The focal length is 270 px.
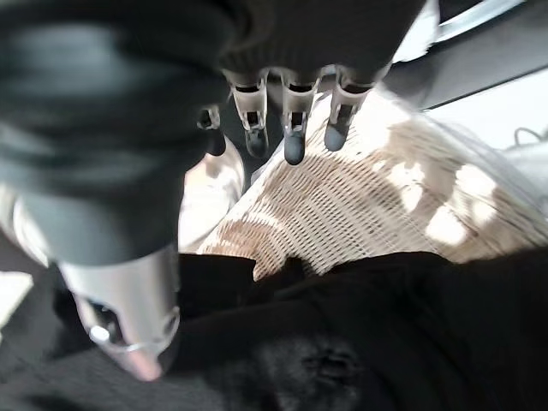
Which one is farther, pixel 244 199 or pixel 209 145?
pixel 244 199

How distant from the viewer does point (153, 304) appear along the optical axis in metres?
0.071

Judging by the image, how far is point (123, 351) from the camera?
72 millimetres

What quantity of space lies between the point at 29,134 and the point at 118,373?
0.081m

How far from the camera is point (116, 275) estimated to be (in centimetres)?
6.2

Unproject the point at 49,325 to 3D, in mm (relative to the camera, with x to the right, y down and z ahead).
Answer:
(-75, 38, 96)

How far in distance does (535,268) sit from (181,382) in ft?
0.501

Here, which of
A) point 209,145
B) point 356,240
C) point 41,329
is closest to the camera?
point 209,145

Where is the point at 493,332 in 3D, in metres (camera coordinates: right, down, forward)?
(0.100, 0.049, 0.115)

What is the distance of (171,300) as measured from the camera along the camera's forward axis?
0.076m

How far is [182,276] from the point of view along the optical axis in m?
0.167

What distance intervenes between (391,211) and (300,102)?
0.671ft

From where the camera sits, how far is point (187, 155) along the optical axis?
2.34 inches

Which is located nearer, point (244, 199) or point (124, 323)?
point (124, 323)

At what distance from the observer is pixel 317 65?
0.077 m

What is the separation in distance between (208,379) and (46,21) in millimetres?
101

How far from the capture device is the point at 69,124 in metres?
0.045

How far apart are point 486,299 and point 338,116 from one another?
10.8 cm

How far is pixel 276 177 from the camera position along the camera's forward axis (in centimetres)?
30.9

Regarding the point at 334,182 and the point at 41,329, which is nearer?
the point at 41,329

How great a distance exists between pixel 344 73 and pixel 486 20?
0.345 metres

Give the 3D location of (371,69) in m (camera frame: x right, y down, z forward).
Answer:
(0.035, -0.047, 0.085)

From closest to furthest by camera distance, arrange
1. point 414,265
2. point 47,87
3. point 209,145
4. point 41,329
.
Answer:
point 47,87 < point 209,145 < point 41,329 < point 414,265
